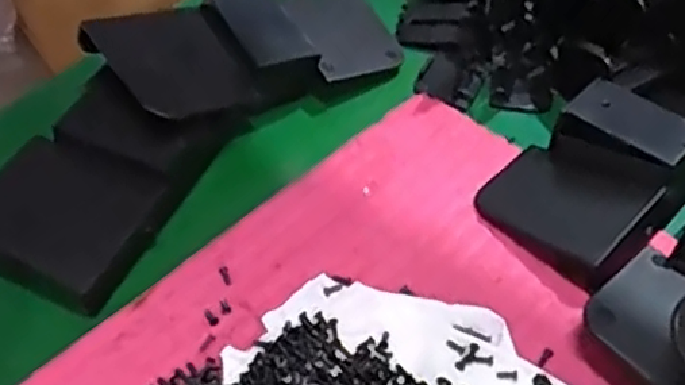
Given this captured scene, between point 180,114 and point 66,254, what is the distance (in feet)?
0.278

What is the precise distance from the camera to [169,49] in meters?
0.419

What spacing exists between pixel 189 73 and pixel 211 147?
0.038 m

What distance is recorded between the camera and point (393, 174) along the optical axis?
41.1 cm

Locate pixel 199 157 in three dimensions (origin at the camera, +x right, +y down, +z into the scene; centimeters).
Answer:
(-7.0, -1.7, 41.3)

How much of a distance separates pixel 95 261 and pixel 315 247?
0.311 ft

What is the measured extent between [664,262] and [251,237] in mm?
179

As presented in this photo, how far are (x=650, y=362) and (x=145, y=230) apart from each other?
0.728 feet

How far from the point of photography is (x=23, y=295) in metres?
0.376

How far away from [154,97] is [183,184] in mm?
43

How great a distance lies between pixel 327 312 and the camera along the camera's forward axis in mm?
350

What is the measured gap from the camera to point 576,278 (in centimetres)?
37.0

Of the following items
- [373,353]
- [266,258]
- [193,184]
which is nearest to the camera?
[373,353]

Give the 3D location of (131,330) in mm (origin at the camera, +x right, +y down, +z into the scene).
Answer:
(-86, 56, 345)

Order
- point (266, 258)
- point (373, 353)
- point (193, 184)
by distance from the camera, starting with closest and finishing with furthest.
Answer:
point (373, 353) → point (266, 258) → point (193, 184)

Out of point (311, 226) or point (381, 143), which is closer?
point (311, 226)

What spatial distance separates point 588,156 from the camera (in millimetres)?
419

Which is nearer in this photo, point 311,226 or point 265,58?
point 311,226

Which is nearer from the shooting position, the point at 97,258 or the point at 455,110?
the point at 97,258

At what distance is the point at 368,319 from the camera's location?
1.141 feet

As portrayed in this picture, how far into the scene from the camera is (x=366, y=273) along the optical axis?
14.38 inches

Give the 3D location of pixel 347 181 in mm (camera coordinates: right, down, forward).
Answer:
(3, -5, 408)

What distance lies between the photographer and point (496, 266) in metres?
0.372
